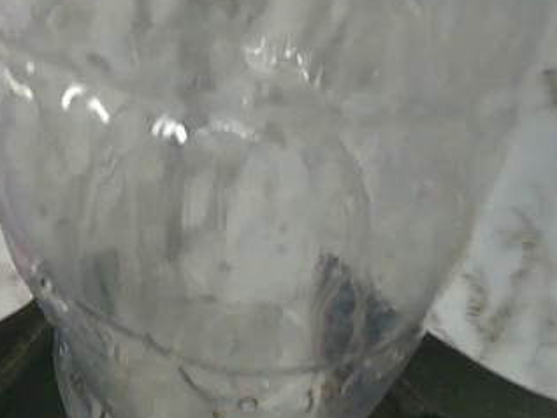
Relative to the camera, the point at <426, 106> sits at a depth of 26cm.
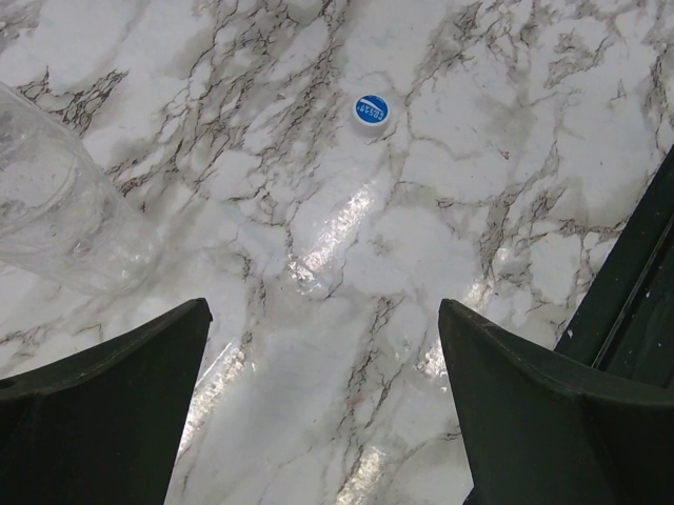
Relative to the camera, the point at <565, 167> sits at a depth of 33cm.
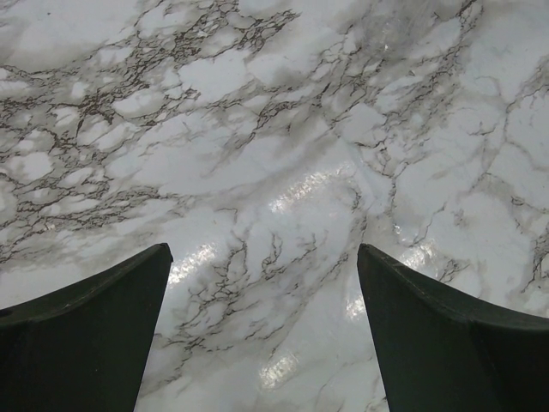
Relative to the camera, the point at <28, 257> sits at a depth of 24cm.
